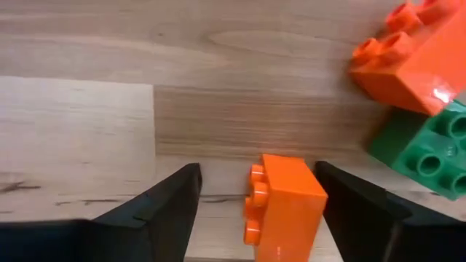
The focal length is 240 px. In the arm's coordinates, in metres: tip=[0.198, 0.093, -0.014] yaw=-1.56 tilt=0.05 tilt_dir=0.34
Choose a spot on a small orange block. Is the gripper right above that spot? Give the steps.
Small orange block: pixel (284, 207)
Where the gripper would land: (260, 172)
Error right in the image ≈ 0.005 m
Error up in the image ≈ 0.004 m
Image right, in the arm's axes = (cos(yaw), sin(yaw)) = (cos(-1.56), sin(-1.56)) = (0.011, -1.000)
Image up, in the arm's axes = (-sin(yaw), cos(yaw)) = (1.000, 0.011)
Move = error right × image right + error up × image up = 0.005 × (0.011, -1.000) + 0.004 × (1.000, 0.011) = (0.004, -0.005) m
Goal = tip + move = (0.198, 0.093) + (0.004, -0.005) = (0.202, 0.088) m
Distance to move = √(0.004² + (-0.005)²) = 0.006 m
Lined up (within 0.02 m)? 0.006 < 0.02, so yes
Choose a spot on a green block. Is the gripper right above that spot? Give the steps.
Green block: pixel (429, 146)
Where the gripper would land: (260, 172)
Error right in the image ≈ 0.060 m
Error up in the image ≈ 0.019 m
Image right, in the arm's axes = (cos(yaw), sin(yaw)) = (cos(-1.56), sin(-1.56)) = (0.011, -1.000)
Image up, in the arm's axes = (-sin(yaw), cos(yaw)) = (1.000, 0.011)
Move = error right × image right + error up × image up = 0.060 × (0.011, -1.000) + 0.019 × (1.000, 0.011) = (0.020, -0.060) m
Goal = tip + move = (0.198, 0.093) + (0.020, -0.060) = (0.218, 0.033) m
Distance to move = √(0.020² + (-0.060)²) = 0.063 m
Lined up (within 0.02 m)? 0.063 ≥ 0.02, so no
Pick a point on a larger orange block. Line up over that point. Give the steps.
Larger orange block: pixel (408, 51)
Where the gripper would land: (260, 172)
Error right in the image ≈ 0.039 m
Error up in the image ≈ 0.053 m
Image right, in the arm's axes = (cos(yaw), sin(yaw)) = (cos(-1.56), sin(-1.56)) = (0.011, -1.000)
Image up, in the arm's axes = (-sin(yaw), cos(yaw)) = (1.000, 0.011)
Move = error right × image right + error up × image up = 0.039 × (0.011, -1.000) + 0.053 × (1.000, 0.011) = (0.053, -0.038) m
Goal = tip + move = (0.198, 0.093) + (0.053, -0.038) = (0.251, 0.055) m
Distance to move = √(0.053² + (-0.038)²) = 0.065 m
Lined up before the move (within 0.02 m)? 0.065 ≥ 0.02, so no
